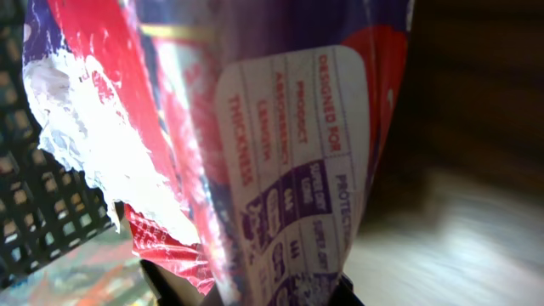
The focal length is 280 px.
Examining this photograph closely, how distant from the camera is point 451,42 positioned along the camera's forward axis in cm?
7.3

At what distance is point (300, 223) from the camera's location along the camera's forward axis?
0.063 meters

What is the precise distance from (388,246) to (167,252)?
0.101 m

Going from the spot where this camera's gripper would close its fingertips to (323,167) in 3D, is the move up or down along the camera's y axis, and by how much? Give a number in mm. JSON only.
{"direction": "up", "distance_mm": 31}

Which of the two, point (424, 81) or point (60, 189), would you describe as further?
point (60, 189)

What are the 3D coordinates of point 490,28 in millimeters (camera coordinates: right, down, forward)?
(53, -30, 66)

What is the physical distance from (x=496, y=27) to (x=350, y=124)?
43 mm

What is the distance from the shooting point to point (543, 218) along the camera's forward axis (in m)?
0.071

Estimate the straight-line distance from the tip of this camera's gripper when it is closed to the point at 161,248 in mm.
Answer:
68

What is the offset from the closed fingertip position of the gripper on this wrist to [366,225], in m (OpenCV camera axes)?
(0.041, -0.004, 0.019)

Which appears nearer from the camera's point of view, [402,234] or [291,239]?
[291,239]

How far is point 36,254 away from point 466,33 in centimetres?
43.5

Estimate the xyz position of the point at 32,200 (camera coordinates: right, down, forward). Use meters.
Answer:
(-0.258, 0.053, 0.297)

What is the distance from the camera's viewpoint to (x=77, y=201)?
13.19 inches

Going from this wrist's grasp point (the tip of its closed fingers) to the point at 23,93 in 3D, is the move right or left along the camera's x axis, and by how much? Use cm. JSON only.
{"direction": "left", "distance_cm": 23.5}

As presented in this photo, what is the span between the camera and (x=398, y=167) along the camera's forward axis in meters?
0.095

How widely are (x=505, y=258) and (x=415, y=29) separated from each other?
0.072 m

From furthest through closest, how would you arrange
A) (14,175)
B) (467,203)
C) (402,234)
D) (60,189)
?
(60,189), (14,175), (402,234), (467,203)

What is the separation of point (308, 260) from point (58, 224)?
1.231 feet

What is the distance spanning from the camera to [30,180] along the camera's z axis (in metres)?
0.290

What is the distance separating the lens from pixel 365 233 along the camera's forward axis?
0.379 feet

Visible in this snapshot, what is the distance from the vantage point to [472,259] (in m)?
0.087

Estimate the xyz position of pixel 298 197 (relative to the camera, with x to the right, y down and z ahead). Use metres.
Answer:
(0.007, 0.010, 0.062)

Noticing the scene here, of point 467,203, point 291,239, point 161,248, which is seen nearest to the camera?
point 291,239

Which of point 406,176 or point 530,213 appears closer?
point 530,213

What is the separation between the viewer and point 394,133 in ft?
0.301

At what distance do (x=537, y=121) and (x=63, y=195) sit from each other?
40.1 cm
